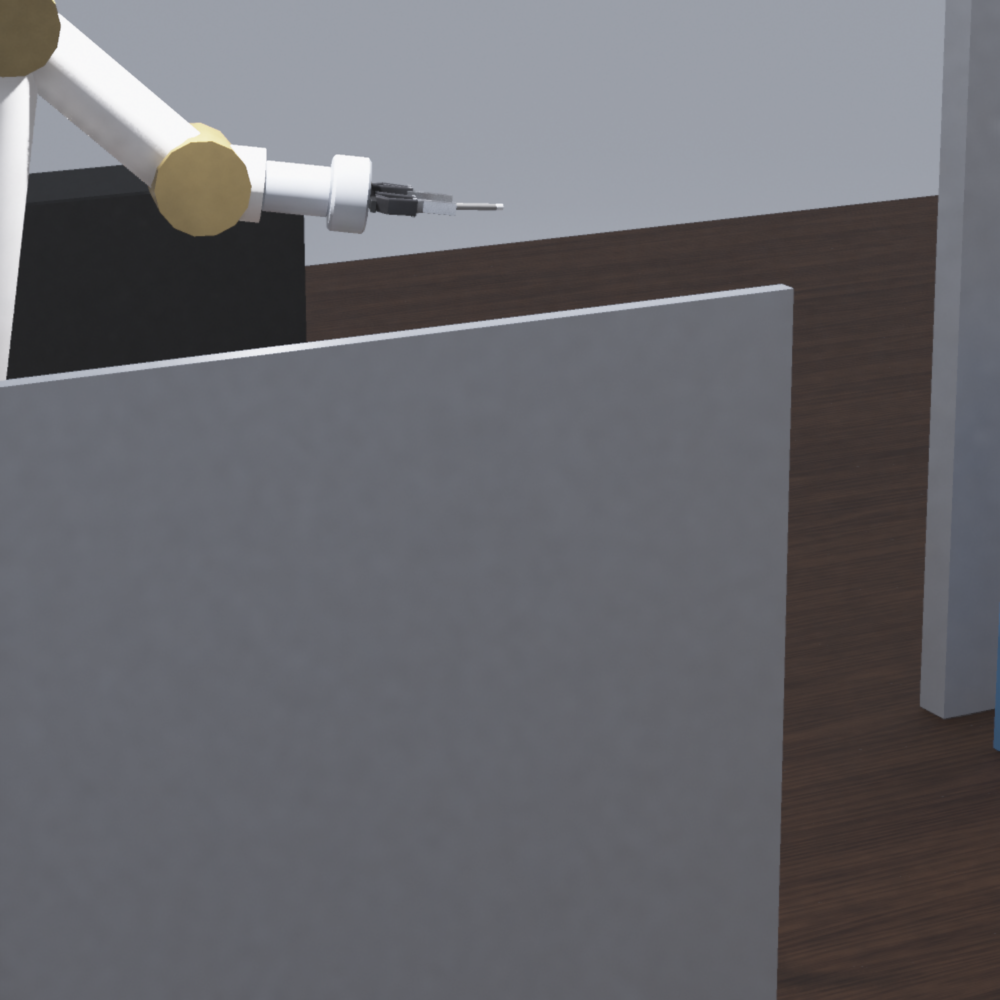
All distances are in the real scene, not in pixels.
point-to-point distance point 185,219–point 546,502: 0.73 metres
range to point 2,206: 3.42 metres
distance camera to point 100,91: 3.42 metres
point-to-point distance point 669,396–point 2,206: 0.84 metres
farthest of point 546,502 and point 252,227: point 252,227
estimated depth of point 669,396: 2.96 metres
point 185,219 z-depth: 3.48 metres
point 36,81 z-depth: 3.41 metres
